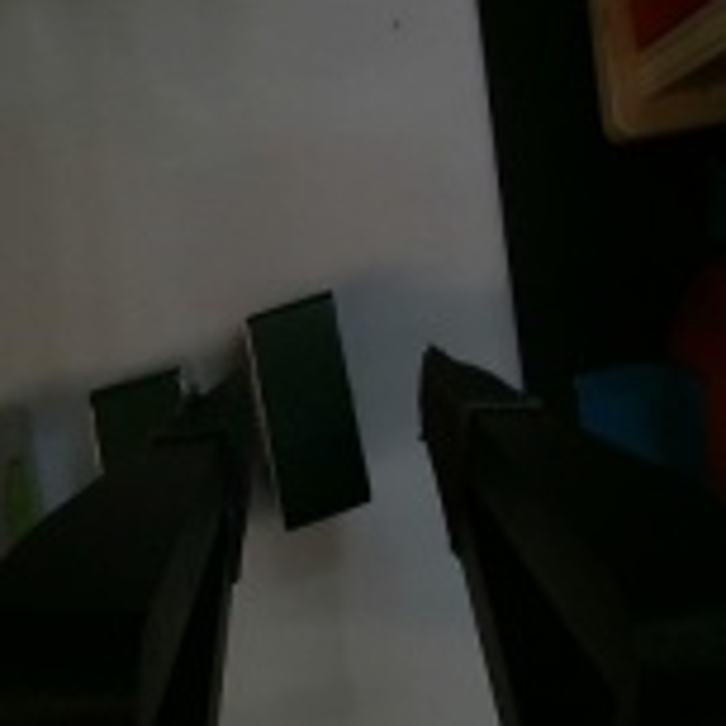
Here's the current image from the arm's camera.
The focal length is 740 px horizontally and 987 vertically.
Report the depth value at pixel (130, 481). Measure in millimeters.
99

distance camera pixel (438, 92)
Measure in millimeters.
198

What's the depth to pixel (11, 102)? Measure in millimeters.
184

Hey, which is nearer the camera, pixel (486, 595) or pixel (472, 106)?
pixel (486, 595)

Find the distance between pixel (187, 325) and pixel (481, 121). Measure in millimeters.
88

How far off is pixel (187, 325) from whoever took this picture? Measure in millimeters.
192

